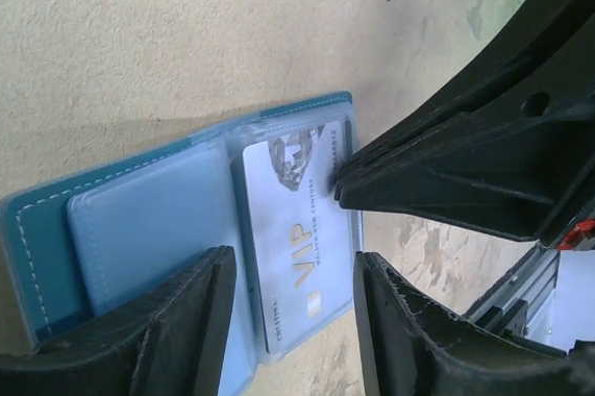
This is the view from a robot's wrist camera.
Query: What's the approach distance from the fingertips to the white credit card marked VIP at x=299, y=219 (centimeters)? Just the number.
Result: 2.8
